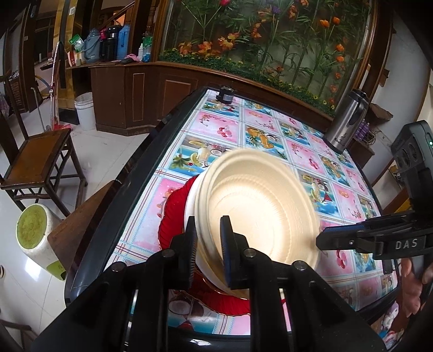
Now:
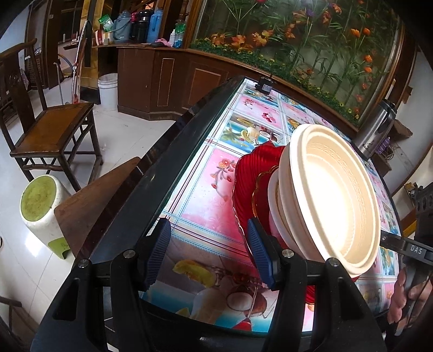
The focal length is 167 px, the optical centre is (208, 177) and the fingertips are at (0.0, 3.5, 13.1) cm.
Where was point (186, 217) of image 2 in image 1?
[137, 244]
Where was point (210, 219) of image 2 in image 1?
[155, 244]
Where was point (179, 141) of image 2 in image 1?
[134, 175]
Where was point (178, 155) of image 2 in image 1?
[131, 189]
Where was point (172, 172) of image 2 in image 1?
[125, 207]
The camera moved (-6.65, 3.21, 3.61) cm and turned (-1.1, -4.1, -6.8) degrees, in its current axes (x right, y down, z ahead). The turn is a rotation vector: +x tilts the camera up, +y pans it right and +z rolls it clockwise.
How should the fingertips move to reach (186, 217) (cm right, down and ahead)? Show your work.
Match in image 1: (137, 244)
Lens distortion: too large to triangulate
Depth by eye ≈ 16.3 cm
Right of the camera = (x - centre x) · depth / focal length = (186 - 208) · 16.3 / 167 = -2.1 cm
Down from the camera = (y - centre y) · depth / focal length = (217 - 177) · 16.3 / 167 = 3.9 cm
Offset = (right, down, depth) - fingertips = (-2.1, 3.9, 16.3) - (0.0, 3.5, 13.1) = (-2.1, 0.4, 3.2) cm
Would closing now pinch that exact spot? no
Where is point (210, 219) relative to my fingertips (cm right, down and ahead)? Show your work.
Match in image 1: (155, 244)
Lens distortion: too large to triangulate
Depth by eye ≈ 16.8 cm
Right of the camera = (x - centre x) · depth / focal length = (210 - 208) · 16.8 / 167 = 0.2 cm
Down from the camera = (y - centre y) · depth / focal length = (219 - 177) · 16.8 / 167 = 4.2 cm
Offset = (right, down, depth) - fingertips = (0.2, 4.2, 16.8) - (0.0, 3.5, 13.1) = (0.2, 0.7, 3.7) cm
Would closing now pinch that exact spot? no
